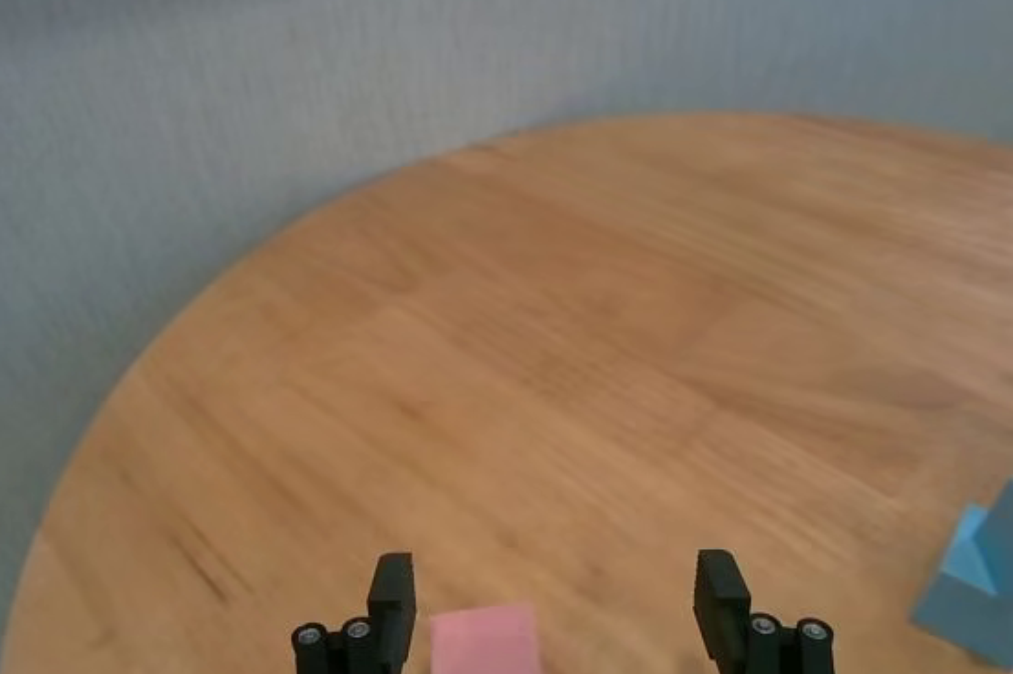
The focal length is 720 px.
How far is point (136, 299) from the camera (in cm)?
43.9
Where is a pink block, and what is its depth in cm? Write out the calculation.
Position in the image: (488, 669)
Endpoints: (432, 668), (538, 653)
Apparent span = sqrt((538 - 432)^2 + (668 - 653)^2) = 107 px
Real span: about 2.9 cm
Distance = focal length * real span / apparent span = 720 * 2.9 / 107 = 19.5 cm
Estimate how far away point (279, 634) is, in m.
0.24
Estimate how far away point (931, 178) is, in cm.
42.6
